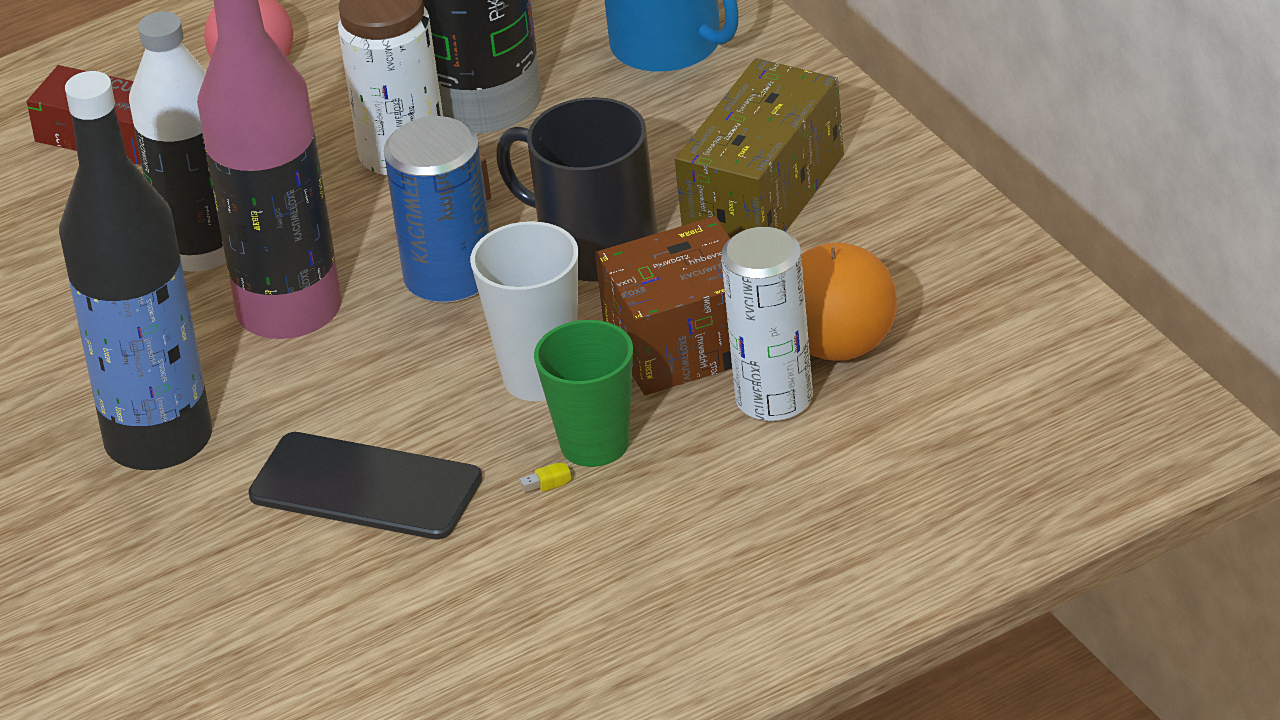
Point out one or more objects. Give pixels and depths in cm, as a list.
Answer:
- box [762, 149]: 343.7 cm

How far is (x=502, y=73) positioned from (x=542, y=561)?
0.482 meters

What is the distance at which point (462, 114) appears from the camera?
3591 mm

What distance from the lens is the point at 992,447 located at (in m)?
3.282

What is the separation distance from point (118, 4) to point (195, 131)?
156.8cm

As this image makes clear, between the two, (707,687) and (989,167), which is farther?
(989,167)

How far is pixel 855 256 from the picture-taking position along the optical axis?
3.333 m

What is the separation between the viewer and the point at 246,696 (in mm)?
3159

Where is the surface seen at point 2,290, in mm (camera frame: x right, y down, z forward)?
(-458, -50, 3507)

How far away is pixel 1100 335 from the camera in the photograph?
336.1 cm

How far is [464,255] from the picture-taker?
3423mm

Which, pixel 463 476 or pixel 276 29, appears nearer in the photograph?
pixel 463 476

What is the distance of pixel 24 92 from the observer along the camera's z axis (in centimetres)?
368.9

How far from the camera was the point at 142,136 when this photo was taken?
11.280ft

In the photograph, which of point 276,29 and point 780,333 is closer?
point 780,333

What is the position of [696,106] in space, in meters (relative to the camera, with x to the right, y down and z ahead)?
(0.042, -0.187, 3.602)

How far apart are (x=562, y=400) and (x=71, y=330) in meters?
0.410

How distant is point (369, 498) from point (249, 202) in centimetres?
23.1
